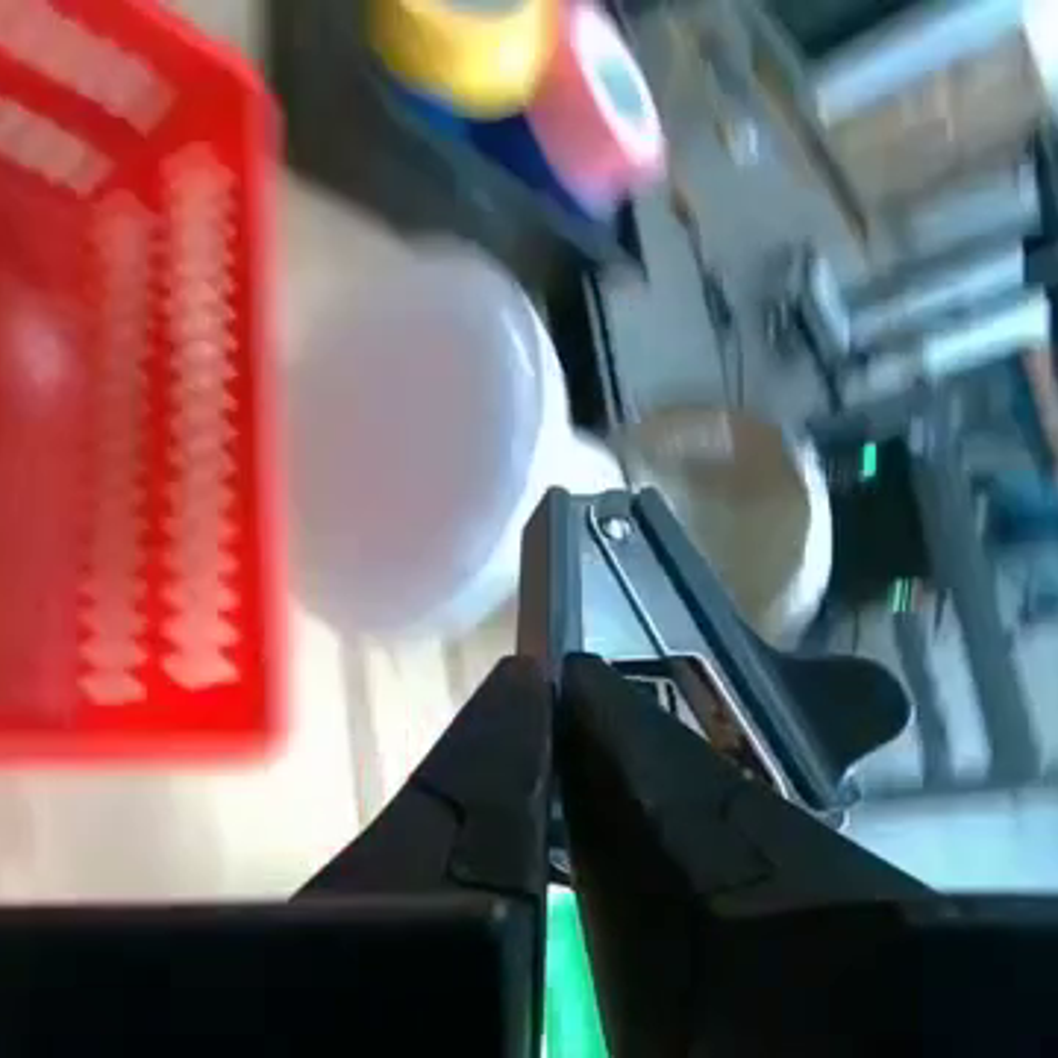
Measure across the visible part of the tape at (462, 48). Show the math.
Real size ≈ 5.2 cm
Edges: (383, 58), (548, 58)
Size in the image = 548 − 383 = 165 px
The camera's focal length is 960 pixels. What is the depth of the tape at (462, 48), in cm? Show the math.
Distance from the camera = focal length × real size ÷ size in the image = 960 × 5.2 ÷ 165 = 30.3 cm
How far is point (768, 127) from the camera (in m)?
3.906
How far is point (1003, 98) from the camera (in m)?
3.757
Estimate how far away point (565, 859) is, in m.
0.092
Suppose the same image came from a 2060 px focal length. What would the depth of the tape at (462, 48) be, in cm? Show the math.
Distance from the camera = focal length × real size ÷ size in the image = 2060 × 5.2 ÷ 165 = 64.9 cm
